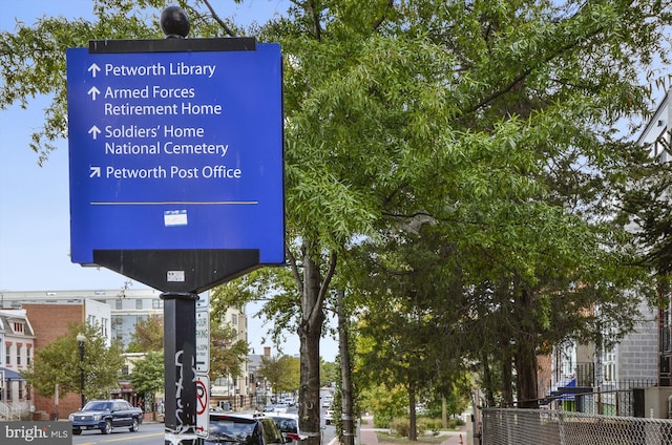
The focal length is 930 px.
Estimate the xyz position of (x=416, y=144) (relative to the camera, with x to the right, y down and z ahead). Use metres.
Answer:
(1.12, -1.09, 12.88)

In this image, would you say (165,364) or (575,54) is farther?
(575,54)

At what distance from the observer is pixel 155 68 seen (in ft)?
17.4

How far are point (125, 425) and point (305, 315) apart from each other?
2983 centimetres

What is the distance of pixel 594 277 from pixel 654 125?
23911mm

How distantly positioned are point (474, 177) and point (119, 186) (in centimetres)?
851

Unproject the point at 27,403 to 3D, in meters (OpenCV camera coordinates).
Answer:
(-23.22, 13.65, 69.81)

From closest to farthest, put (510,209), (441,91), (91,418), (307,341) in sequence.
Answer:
(441,91)
(510,209)
(307,341)
(91,418)

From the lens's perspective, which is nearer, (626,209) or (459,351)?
(626,209)

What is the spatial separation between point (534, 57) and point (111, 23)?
24.0 ft

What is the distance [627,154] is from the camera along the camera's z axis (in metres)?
19.5

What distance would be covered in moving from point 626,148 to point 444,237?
570cm

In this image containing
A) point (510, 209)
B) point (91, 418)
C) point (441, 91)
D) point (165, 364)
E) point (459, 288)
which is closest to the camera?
point (165, 364)

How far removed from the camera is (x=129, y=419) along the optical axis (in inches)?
1852

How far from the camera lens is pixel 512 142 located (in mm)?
12781

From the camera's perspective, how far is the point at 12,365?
7075cm

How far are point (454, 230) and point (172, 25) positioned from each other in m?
10.4

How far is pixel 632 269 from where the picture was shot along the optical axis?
1731cm

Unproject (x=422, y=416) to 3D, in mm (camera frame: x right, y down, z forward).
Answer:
(6392, 14294, 68375)

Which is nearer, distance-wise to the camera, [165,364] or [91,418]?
[165,364]

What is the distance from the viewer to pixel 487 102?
1641cm

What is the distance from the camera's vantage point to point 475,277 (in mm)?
18531

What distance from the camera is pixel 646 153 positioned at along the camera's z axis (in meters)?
20.4
